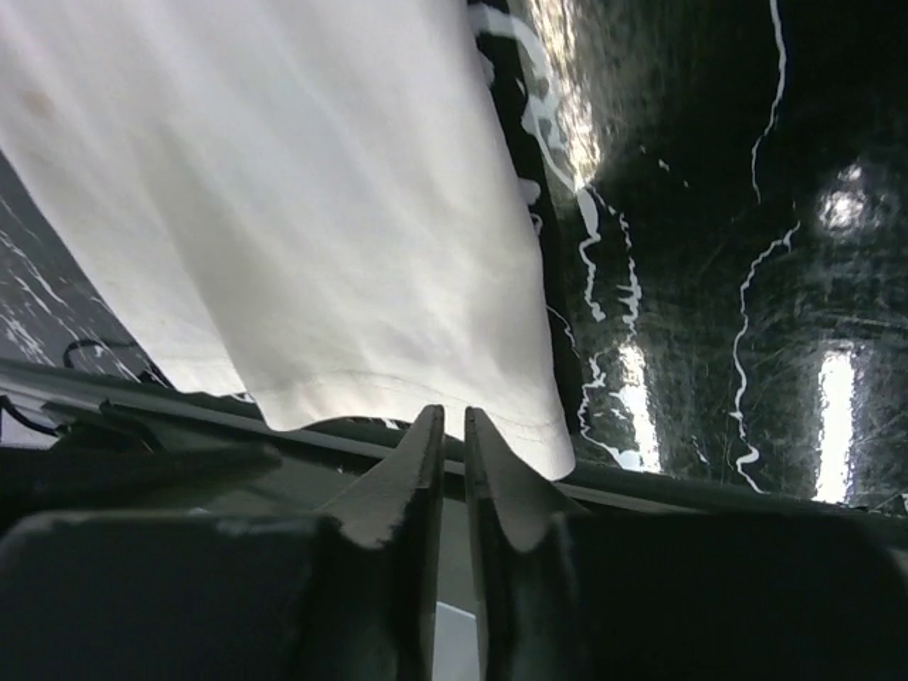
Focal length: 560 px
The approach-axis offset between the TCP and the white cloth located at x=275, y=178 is 6.5 centimetres.
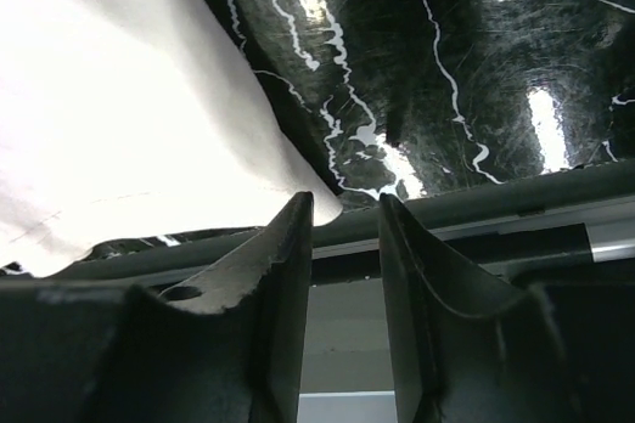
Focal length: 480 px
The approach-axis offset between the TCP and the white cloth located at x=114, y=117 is 2.3 centimetres.
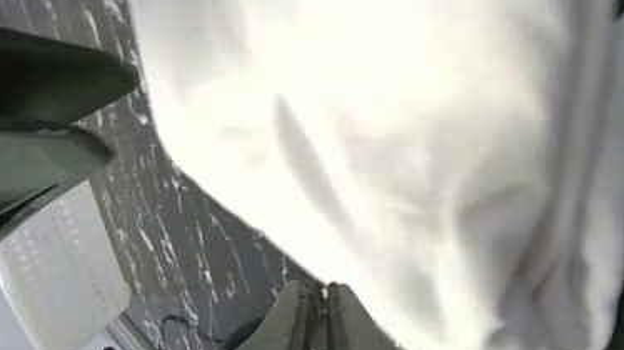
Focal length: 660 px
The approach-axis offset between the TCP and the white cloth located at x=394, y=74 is 4.7 centimetres.
